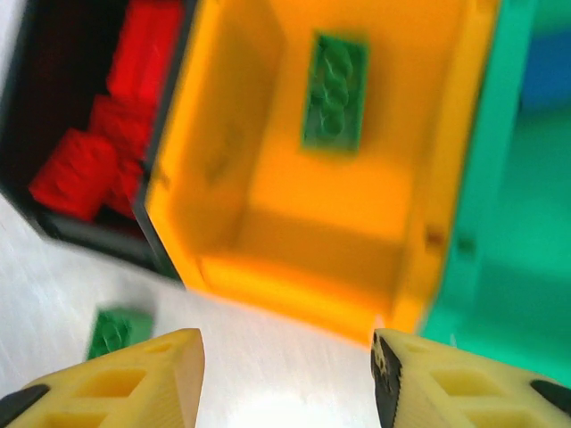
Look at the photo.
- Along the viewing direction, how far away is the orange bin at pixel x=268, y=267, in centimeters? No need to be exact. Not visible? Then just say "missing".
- 19 cm
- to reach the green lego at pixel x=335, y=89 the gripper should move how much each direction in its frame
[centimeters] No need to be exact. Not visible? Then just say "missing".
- right: 3 cm, up: 5 cm, forward: 14 cm
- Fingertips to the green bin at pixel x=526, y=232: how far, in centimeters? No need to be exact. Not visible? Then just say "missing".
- 15 cm
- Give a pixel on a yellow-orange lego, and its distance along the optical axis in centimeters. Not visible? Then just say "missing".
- missing
